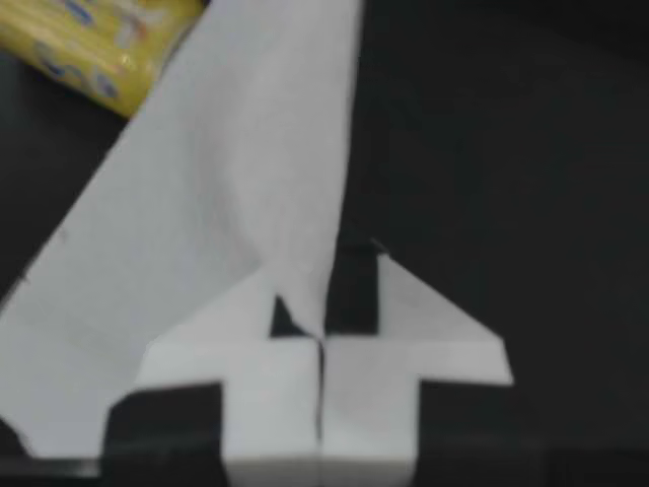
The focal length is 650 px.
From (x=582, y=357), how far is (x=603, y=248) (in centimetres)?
5.5

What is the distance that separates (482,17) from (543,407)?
0.712ft

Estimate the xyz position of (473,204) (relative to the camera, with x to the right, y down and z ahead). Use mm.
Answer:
(73, -23, 311)

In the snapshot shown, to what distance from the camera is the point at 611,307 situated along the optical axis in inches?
11.25

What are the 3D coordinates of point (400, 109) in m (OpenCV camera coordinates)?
(0.041, -0.075, 0.336)

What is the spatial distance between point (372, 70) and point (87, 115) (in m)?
0.15

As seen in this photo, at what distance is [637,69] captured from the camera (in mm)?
342

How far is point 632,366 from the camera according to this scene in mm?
275

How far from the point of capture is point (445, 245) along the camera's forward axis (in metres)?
0.30

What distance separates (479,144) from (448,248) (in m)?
0.06

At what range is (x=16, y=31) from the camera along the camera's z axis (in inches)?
11.60

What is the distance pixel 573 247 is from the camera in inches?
11.78

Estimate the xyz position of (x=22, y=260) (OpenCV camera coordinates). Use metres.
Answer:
(-0.141, 0.003, 0.304)

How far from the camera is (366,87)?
343mm

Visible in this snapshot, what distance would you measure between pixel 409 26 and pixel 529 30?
66 millimetres

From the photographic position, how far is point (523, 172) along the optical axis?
0.32 meters

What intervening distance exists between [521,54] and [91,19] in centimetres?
22.0

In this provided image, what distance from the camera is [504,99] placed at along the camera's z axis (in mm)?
337
